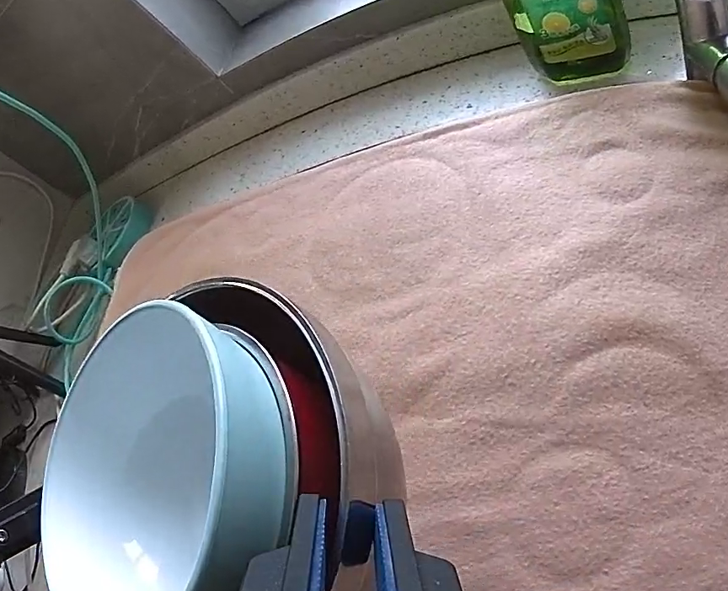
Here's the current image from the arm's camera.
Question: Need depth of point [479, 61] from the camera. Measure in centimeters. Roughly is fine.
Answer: 45 cm

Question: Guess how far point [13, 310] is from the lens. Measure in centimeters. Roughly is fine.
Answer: 60 cm

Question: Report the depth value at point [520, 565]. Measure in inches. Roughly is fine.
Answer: 8 in

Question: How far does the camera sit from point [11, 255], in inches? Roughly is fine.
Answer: 24 in

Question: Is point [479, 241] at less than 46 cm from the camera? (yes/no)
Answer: yes

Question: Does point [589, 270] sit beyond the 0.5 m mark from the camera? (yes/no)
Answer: no

